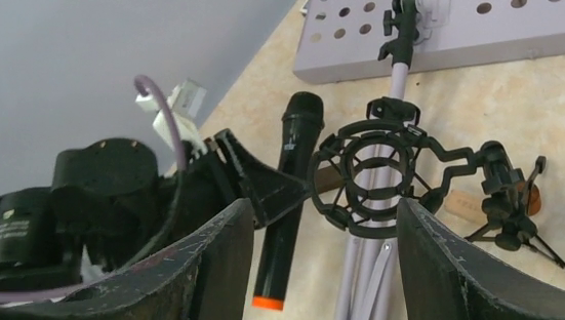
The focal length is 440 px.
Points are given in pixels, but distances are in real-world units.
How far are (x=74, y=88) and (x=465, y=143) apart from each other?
0.58 m

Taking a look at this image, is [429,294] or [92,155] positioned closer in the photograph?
[429,294]

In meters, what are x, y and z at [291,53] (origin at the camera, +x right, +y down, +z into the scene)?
(0.018, -0.188, 0.782)

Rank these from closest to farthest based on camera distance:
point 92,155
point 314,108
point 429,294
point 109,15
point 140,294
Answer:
point 140,294 < point 429,294 < point 92,155 < point 314,108 < point 109,15

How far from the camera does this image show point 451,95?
56.5 centimetres

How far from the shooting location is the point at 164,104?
40.2cm

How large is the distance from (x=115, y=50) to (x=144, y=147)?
434 millimetres

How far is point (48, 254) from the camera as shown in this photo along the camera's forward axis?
35.0cm

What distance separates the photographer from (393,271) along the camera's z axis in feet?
1.49

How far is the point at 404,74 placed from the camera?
530mm

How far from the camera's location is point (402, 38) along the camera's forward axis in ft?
1.79

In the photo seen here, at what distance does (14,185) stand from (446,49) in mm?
656

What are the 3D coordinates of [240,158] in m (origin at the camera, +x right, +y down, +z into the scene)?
(-0.038, -0.002, 0.425)

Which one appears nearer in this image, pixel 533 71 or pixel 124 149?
pixel 124 149

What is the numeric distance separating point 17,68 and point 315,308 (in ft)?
1.72

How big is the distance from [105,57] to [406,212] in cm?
69.9

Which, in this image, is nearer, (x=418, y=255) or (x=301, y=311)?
(x=418, y=255)

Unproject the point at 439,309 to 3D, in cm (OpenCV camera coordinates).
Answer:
(3.3, 3.1, 9.0)

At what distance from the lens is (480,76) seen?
0.56 metres

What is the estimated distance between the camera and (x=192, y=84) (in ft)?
1.43

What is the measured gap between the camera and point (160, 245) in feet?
1.19

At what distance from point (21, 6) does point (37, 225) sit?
1.379ft

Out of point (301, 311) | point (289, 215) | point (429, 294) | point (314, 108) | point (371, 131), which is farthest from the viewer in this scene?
point (301, 311)
